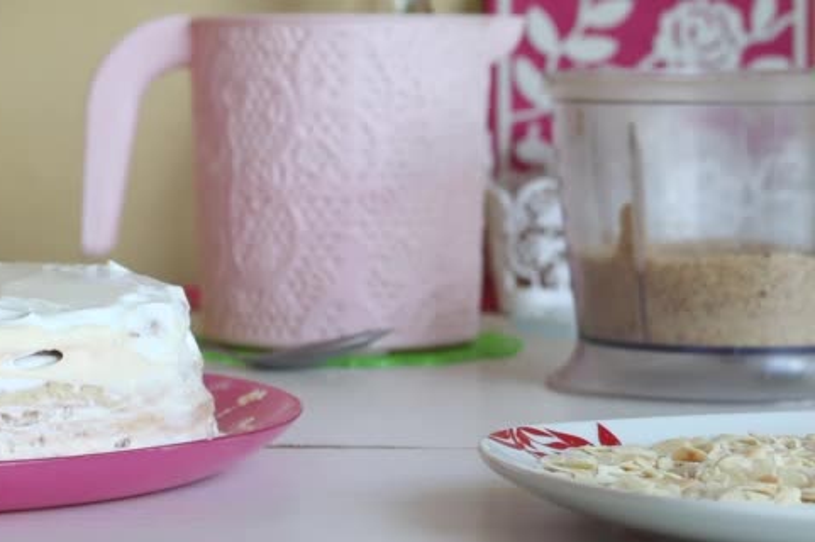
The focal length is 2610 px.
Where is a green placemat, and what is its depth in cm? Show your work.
Position in the image: (393, 359)
Endpoints: (204, 356), (519, 349)
Apparent size = √((519 − 204)² + (356 − 349)²) = 315 px
Physical size ≈ 15.3 cm
Depth = focal length × physical size / apparent size = 2610 × 15.3 / 315 = 126.8 cm
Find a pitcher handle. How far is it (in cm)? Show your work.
Position in the image: (121, 121)
Endpoints: (82, 248), (155, 21)
Apparent size = √((155 − 82)² + (248 − 21)²) = 238 px
Physical size ≈ 11.6 cm
Depth = focal length × physical size / apparent size = 2610 × 11.6 / 238 = 127.2 cm
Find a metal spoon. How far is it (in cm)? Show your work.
Position in the image: (310, 351)
Endpoints: (221, 353), (392, 331)
Apparent size = √((392 − 221)² + (353 − 331)²) = 172 px
Physical size ≈ 8.0 cm
Depth = focal length × physical size / apparent size = 2610 × 8.0 / 172 = 121.4 cm
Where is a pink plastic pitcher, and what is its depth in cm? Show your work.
Position in the image: (317, 168)
Endpoints: (90, 97), (480, 215)
Apparent size = √((480 − 90)² + (215 − 97)²) = 407 px
Physical size ≈ 19.4 cm
Depth = focal length × physical size / apparent size = 2610 × 19.4 / 407 = 124.4 cm
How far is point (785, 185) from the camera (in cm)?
115.0
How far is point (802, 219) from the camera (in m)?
1.15
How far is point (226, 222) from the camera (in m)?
1.26
